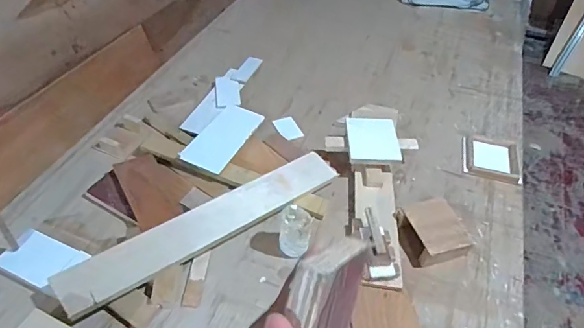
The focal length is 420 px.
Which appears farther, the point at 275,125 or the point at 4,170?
the point at 4,170

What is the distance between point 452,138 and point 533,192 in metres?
0.997

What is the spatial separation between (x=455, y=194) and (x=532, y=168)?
1.220 meters

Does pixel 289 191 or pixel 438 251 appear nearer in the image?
pixel 438 251

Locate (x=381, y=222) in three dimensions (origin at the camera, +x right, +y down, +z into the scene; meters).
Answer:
(0.202, 0.132, 0.956)

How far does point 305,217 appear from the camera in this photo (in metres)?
0.903

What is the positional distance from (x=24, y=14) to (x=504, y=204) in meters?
1.671

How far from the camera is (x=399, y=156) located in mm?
1047

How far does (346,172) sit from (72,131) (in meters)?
1.177

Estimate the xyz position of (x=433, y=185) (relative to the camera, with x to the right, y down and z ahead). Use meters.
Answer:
(0.366, 0.056, 1.098)

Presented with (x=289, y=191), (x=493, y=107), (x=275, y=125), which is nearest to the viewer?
(x=289, y=191)

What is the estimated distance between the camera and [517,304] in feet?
2.869

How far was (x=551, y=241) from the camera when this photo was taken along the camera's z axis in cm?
173.4

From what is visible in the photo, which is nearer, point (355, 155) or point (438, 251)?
point (438, 251)

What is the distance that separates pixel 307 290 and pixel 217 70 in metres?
1.253

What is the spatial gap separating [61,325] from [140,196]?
342 mm

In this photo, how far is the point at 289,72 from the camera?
4.637ft

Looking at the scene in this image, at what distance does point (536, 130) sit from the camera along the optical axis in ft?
7.360

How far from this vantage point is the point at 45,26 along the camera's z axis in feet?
5.124

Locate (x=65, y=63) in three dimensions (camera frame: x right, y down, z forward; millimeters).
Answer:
(-895, -397, 1654)

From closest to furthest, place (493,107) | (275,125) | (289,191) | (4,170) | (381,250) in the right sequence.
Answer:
(381,250), (289,191), (275,125), (493,107), (4,170)

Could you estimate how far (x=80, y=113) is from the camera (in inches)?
66.75

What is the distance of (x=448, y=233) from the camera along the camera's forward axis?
928 millimetres
